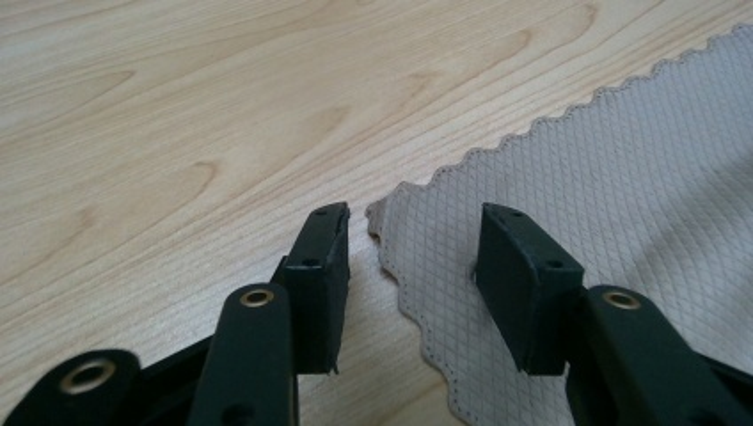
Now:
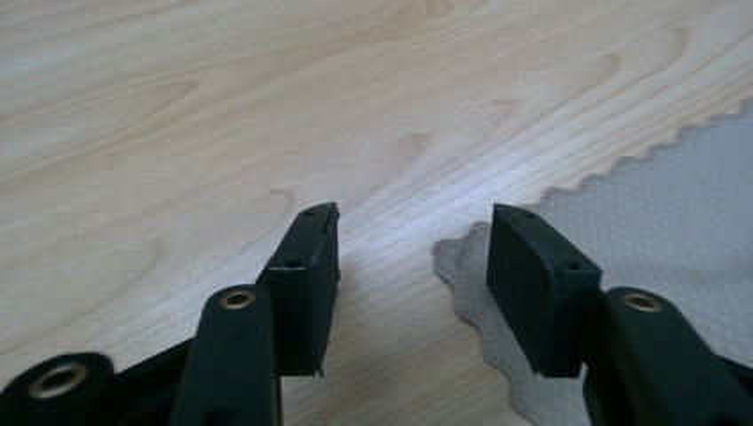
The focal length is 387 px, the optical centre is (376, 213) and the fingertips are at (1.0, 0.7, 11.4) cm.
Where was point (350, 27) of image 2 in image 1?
[282, 17]
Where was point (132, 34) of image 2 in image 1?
[78, 32]
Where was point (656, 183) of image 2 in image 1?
[571, 140]
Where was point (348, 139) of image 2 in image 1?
[272, 114]
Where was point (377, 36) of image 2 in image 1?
[306, 24]
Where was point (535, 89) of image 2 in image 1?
[451, 63]
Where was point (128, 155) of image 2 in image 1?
[65, 137]
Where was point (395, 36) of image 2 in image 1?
[323, 23]
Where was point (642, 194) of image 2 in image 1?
[557, 150]
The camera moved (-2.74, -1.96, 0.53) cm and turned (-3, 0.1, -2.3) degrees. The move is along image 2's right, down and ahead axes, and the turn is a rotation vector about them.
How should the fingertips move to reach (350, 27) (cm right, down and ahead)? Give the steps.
In image 1: (282, 17)
Lens distortion: small
With the camera's turn undone = (282, 17) rotated by (3, -0.1, 2.3) degrees = (287, -13)
Shift in x = 287 - 350 = -63 px
Pixels from centre = 287 - 376 = -89 px
Depth = (focal length * move right - pixels from centre * move ahead) / shift = (387 * (-2.74) - (-89) * 0.53) / (-63) = (-1060.38 - (-47.17)) / (-63) = -1013.21 / (-63) = 16.1 cm
Right of the camera = (x - centre x) * depth / focal length = (350 - 376) * 16.1 / 387 = -1.1 cm
Down from the camera = (y - centre y) * depth / focal length = (27 - 213) * 16.1 / 387 = -7.7 cm
Offset = (right, down, depth) - fingertips = (-1.1, -7.7, 16.1) - (1.0, 0.7, 11.4) = (-2.1, -8.4, 4.7) cm
Between the fingers? no
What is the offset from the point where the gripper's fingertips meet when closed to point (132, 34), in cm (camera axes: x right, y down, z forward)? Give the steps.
In image 1: (78, 32)
Lens distortion: small
With the camera's turn undone = (78, 32) rotated by (3, -0.1, 2.3) degrees = (77, -6)
Shift in x = 77 - 132 = -55 px
Pixels from centre = 77 - 376 = -299 px
Depth = (focal length * move right - pixels from centre * move ahead) / shift = (387 * (-2.74) - (-299) * 0.53) / (-55) = (-1060.38 - (-158.47)) / (-55) = -901.91 / (-55) = 16.4 cm
Right of the camera ≈ -10.5 cm
Down from the camera ≈ -7.7 cm
Offset = (right, down, depth) - fingertips = (-10.5, -7.7, 16.4) - (1.0, 0.7, 11.4) = (-11.5, -8.4, 5.0) cm
Between the fingers? no
